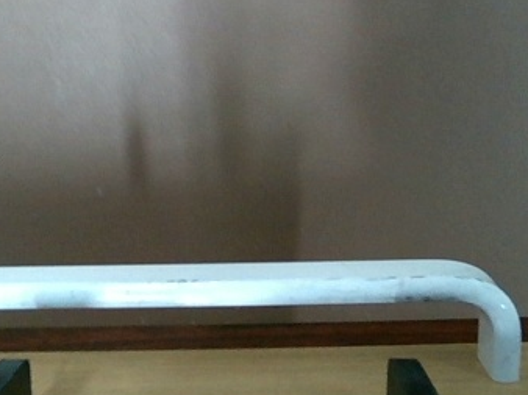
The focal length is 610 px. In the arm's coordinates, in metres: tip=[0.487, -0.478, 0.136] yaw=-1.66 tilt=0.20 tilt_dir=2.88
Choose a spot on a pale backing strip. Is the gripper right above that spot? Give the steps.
Pale backing strip: at (211, 383)
Going straight down, the gripper lands at: (209, 376)
Gap right in the image ≈ 0.000 m
Gap up in the image ≈ -0.006 m
Image right, in the arm's axes = (cos(yaw), sin(yaw)) = (cos(-1.66), sin(-1.66)) = (-0.089, -0.996)
Image up, in the arm's axes = (-sin(yaw), cos(yaw)) = (0.996, -0.089)
Move = gap right · image right + gap up · image up = 0.000 · (-0.089, -0.996) + (-0.006) · (0.996, -0.089) = (-0.006, 0.001) m
Goal = tip + move = (0.487, -0.478) + (-0.006, 0.001) = (0.481, -0.477) m
Distance to move = √((-0.006)² + 0.001²) = 0.006 m
Lined up (within 0.02 m)? 0.006 < 0.02, so yes
